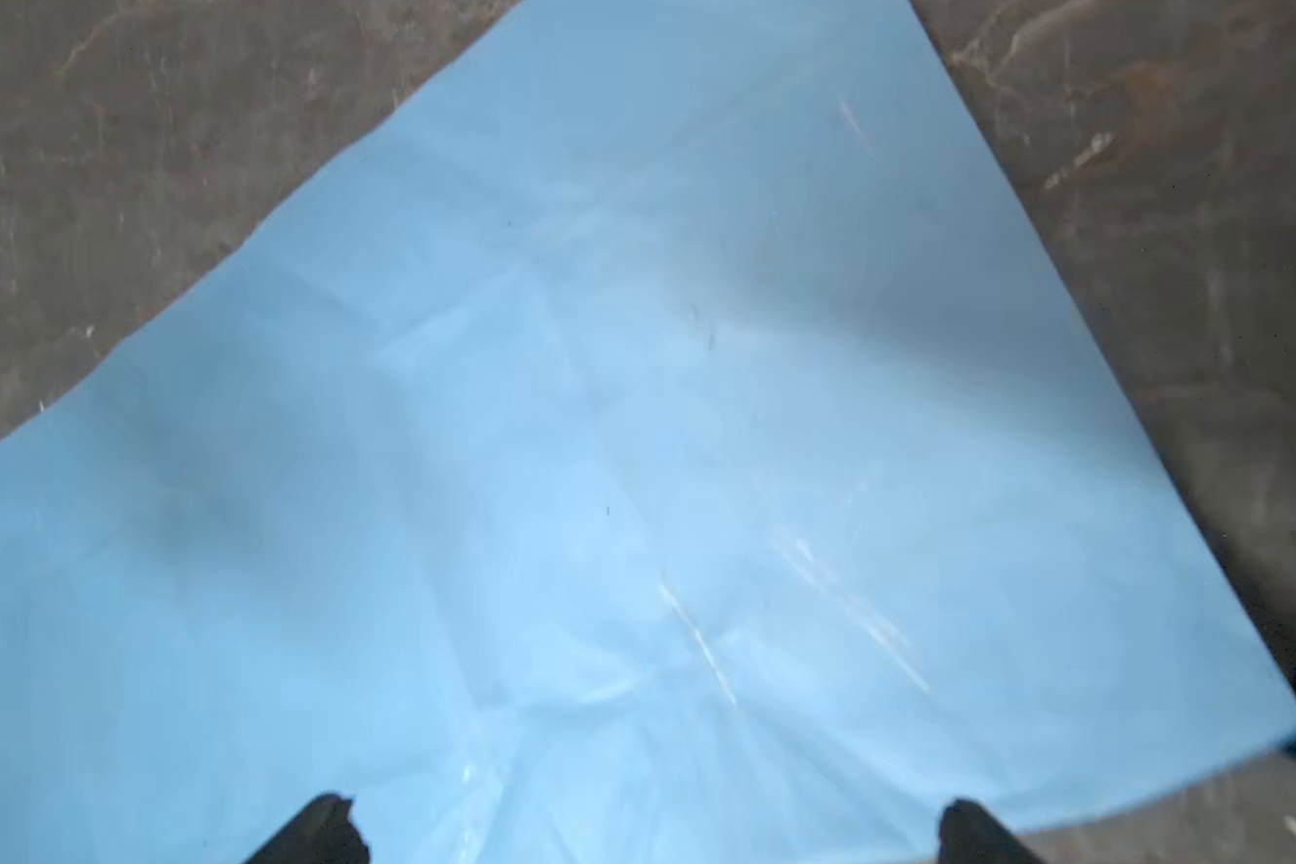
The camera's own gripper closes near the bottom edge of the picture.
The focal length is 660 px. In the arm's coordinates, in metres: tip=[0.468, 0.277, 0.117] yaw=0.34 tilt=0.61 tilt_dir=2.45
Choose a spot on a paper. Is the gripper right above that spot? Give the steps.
Paper: at (619, 511)
Spot straight below the gripper: (778, 658)
Gap right in the picture ≈ -0.049 m
Gap up in the picture ≈ 0.039 m
Picture right, in the arm's axes = (cos(yaw), sin(yaw)) = (cos(0.34), sin(0.34)) = (0.943, 0.333)
Picture up, in the arm's axes = (-sin(yaw), cos(yaw)) = (-0.333, 0.943)
Move = gap right × picture right + gap up × picture up = -0.049 × (0.943, 0.333) + 0.039 × (-0.333, 0.943) = (-0.059, 0.020) m
Goal = tip + move = (0.468, 0.277) + (-0.059, 0.020) = (0.409, 0.297) m
Length of the move = √((-0.059)² + 0.020²) = 0.062 m
Lined up (within 0.02 m)? 0.062 ≥ 0.02, so no
